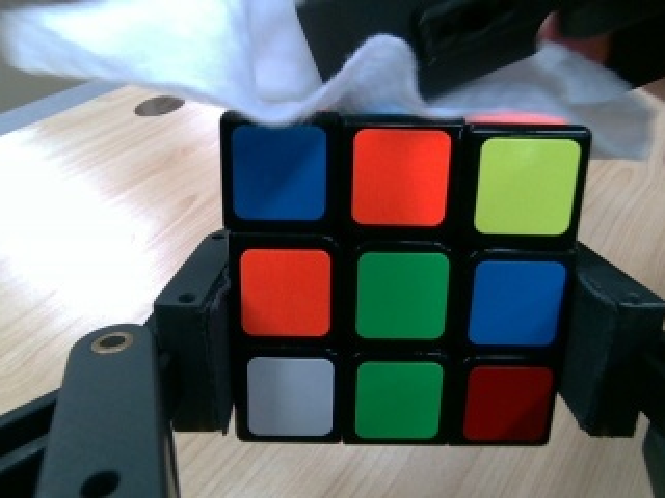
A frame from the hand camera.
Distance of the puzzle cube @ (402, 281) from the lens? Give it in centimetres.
It's roughly 8.1 cm from the lens.
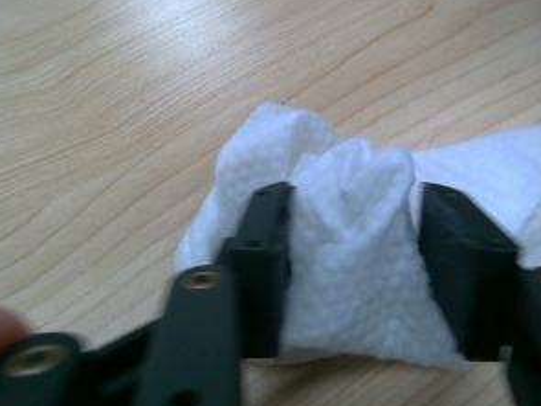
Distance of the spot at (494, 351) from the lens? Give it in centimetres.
It's roughly 6.9 cm from the lens.
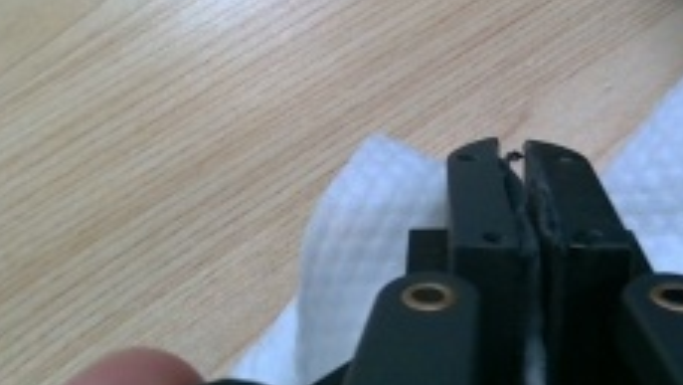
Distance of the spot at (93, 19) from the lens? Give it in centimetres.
It's roughly 15.8 cm from the lens.
